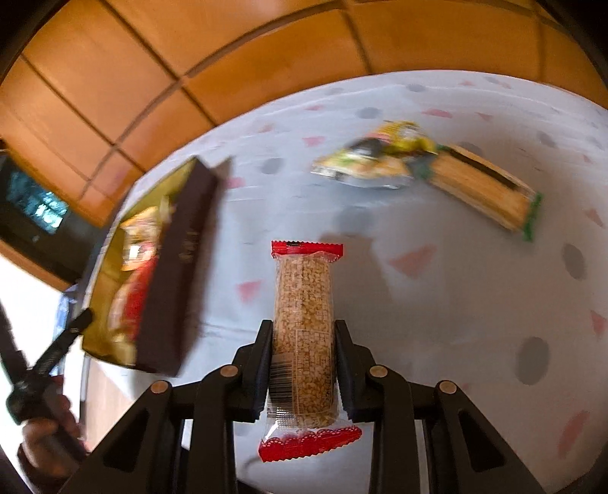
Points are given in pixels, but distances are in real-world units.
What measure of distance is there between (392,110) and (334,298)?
24.4 centimetres

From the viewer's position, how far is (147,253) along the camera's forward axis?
28.6 cm

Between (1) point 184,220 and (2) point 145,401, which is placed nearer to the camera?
(2) point 145,401

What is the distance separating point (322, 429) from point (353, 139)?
257 millimetres

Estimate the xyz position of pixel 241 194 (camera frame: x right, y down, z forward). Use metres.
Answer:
(-0.073, -0.085, 0.262)

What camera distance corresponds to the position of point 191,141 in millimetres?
484

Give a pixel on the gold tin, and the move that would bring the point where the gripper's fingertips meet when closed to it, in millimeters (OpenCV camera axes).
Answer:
(167, 289), offset (-126, -15, 61)

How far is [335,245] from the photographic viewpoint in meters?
0.132

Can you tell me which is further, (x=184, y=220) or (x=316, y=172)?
(x=184, y=220)

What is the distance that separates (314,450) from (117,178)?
103.6 centimetres

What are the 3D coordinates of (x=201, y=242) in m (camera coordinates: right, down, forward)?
(-0.115, -0.027, 0.250)

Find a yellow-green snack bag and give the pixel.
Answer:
(376,156)

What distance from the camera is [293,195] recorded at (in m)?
0.220

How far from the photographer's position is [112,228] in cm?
54.5

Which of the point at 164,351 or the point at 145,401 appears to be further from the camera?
the point at 164,351

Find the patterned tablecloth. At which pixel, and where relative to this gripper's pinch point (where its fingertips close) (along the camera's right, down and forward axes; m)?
(456, 304), offset (0.096, -0.012, -0.006)

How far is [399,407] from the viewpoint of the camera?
5.8 cm

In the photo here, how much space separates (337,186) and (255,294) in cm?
12.0

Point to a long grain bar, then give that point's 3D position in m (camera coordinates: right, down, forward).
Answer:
(303, 315), at (0.000, 0.022, 0.101)

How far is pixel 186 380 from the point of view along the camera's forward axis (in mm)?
179

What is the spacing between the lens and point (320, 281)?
0.114 metres
